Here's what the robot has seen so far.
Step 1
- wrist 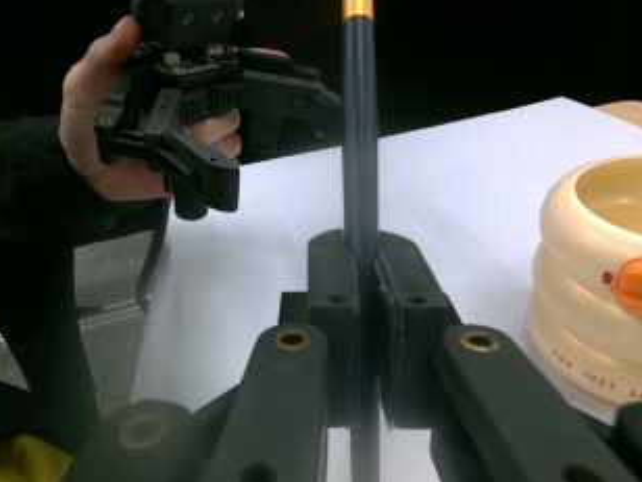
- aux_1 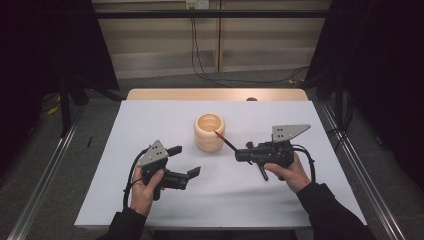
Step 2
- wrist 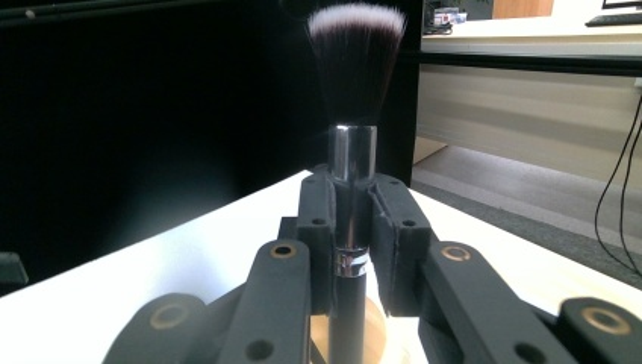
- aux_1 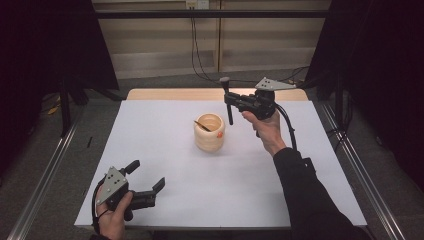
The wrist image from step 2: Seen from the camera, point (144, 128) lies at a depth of 92.8 centimetres.
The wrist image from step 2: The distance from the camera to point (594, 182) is 118.8 centimetres.
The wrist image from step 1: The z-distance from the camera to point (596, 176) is 23.4 centimetres.
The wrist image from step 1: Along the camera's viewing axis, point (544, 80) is 97.7 centimetres out.
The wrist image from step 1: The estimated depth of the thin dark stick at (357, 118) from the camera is 9.1 centimetres.
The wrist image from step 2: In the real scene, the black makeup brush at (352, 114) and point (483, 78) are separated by 151.0 centimetres, point to point.
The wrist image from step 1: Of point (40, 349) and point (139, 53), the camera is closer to point (139, 53).
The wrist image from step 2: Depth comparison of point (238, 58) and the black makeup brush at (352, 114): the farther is point (238, 58).
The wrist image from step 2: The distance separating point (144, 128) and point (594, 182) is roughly 152.5 centimetres.
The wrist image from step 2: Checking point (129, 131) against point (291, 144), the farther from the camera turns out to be point (291, 144).
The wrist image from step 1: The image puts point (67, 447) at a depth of 39.2 centimetres.
